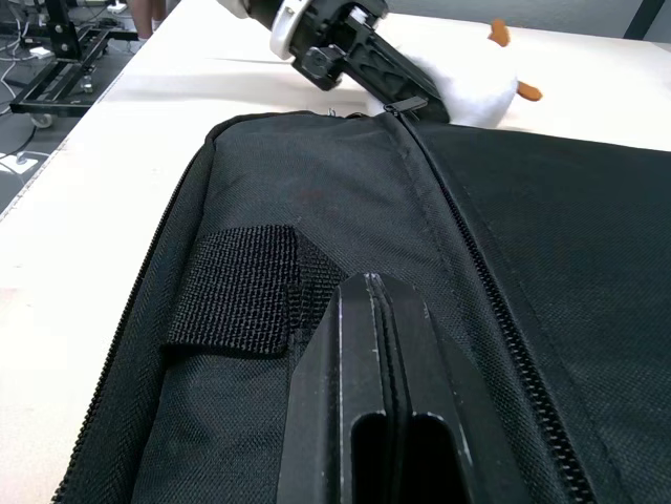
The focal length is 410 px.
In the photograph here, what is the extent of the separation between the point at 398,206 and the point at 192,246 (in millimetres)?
73

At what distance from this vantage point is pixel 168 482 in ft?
0.284

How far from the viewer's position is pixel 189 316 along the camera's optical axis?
0.112m

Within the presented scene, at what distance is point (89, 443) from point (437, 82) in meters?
0.246

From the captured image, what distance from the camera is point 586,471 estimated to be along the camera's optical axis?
7.1 cm

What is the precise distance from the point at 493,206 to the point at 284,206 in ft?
0.242

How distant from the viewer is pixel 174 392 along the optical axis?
10.1cm

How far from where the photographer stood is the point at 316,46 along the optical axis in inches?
9.86

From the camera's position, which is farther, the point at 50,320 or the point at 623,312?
the point at 50,320

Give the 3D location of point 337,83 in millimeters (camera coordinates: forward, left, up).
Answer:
(267, -2, 108)

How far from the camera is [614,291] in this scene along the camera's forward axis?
0.372 feet

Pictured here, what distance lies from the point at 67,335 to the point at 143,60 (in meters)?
0.294

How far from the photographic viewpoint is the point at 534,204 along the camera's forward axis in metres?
0.147

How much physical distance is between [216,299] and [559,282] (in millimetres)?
96

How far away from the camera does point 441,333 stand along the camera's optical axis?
7.2cm

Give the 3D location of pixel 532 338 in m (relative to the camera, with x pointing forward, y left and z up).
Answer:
(0.090, -0.044, -0.020)

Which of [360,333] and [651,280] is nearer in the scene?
[360,333]

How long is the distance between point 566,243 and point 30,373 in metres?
0.187

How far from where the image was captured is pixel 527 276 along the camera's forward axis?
115 mm

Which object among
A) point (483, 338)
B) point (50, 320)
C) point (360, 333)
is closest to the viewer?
point (360, 333)

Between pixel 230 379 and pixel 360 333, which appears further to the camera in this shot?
pixel 230 379

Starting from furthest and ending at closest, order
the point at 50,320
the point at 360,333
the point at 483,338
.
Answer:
1. the point at 50,320
2. the point at 483,338
3. the point at 360,333

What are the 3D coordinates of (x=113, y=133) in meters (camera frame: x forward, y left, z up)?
(0.268, 0.146, 0.076)
